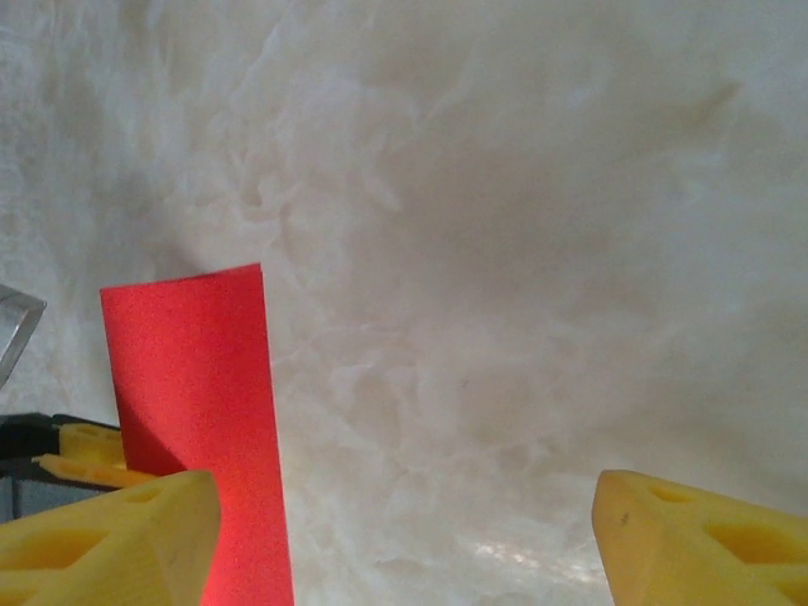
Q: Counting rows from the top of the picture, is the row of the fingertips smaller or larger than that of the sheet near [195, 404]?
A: The row number is larger for the fingertips.
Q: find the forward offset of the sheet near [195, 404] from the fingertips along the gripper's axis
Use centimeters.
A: Roughly 10.6 cm ahead of the tips.
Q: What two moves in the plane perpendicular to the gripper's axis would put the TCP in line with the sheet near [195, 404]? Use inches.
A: Move the gripper 3.6 in to the left and 2.3 in down.
